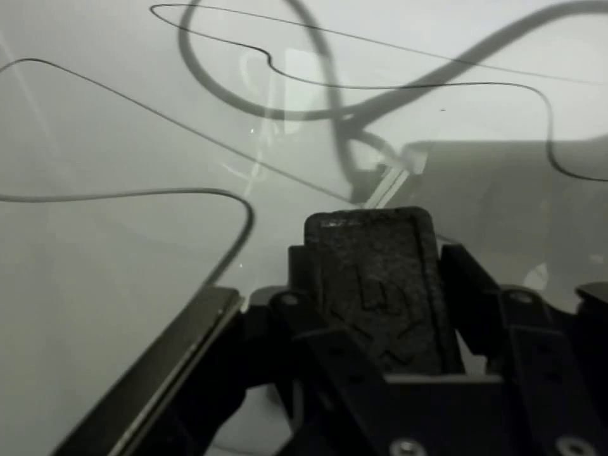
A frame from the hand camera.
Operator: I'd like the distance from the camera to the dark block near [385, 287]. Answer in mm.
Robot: Roughly 155 millimeters from the viewpoint.
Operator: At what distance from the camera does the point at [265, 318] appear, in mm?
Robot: Roughly 122 millimeters.
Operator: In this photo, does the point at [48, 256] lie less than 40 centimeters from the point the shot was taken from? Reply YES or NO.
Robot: YES
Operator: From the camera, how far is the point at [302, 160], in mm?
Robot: That's 256 millimeters.
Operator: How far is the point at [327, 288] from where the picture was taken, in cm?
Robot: 15.5 centimeters.
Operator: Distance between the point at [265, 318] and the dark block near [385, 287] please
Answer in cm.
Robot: That's roughly 5.0 centimeters.
